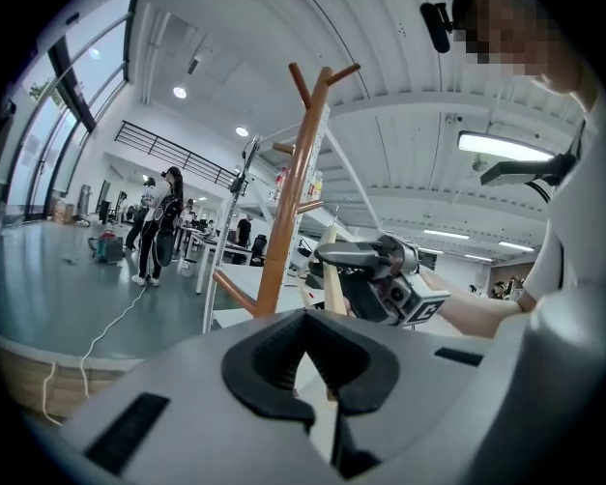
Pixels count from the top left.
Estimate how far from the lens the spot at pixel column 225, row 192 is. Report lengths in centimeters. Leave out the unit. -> 459.8
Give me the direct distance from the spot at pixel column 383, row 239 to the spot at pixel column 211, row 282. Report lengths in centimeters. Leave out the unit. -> 96.0
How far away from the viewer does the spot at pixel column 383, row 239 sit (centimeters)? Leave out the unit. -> 21.4
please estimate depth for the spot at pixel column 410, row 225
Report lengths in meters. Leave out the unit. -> 3.593
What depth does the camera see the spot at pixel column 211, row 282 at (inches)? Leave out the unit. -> 32.1
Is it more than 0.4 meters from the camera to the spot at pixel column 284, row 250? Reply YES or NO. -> NO
